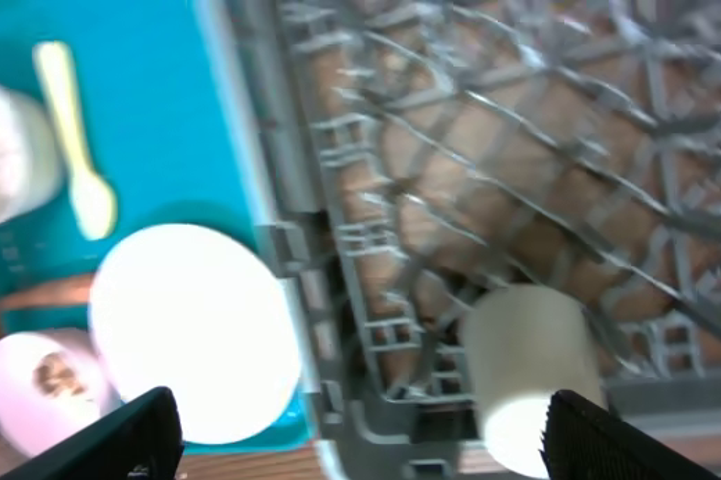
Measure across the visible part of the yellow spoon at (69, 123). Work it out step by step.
True size ≈ 15.8 cm
Endpoints: (44, 43), (104, 236)
Apparent size = √((104 - 44)² + (236 - 43)²) = 202 px
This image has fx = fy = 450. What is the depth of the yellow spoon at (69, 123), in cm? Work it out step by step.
Distance = focal length · true size / apparent size = 450 · 15.8 / 202 = 35.2 cm
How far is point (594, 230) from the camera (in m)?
0.28
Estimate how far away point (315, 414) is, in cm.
25.4
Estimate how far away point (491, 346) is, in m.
0.25
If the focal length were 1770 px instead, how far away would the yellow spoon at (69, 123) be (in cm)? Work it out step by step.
Distance = focal length · true size / apparent size = 1770 · 15.8 / 202 = 138.4 cm
